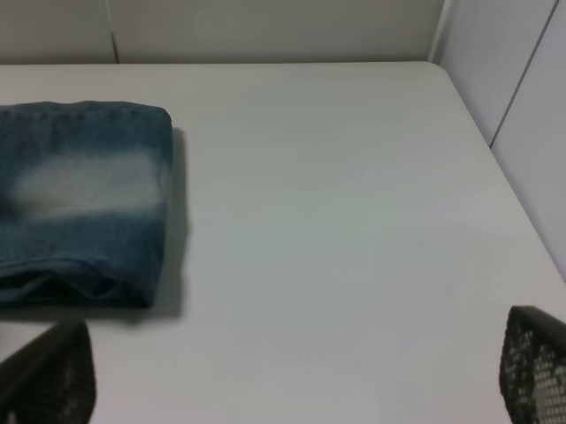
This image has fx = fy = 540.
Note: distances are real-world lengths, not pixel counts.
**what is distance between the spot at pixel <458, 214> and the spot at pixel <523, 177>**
That's roughly 85 mm.

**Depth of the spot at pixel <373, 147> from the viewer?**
That's 576 mm.

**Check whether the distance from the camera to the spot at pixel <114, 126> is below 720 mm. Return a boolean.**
true

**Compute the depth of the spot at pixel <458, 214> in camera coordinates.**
Somewhere near 515 mm.

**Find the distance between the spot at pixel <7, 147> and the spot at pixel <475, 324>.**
The distance is about 439 mm.

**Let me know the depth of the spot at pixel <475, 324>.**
I'd say 429 mm.

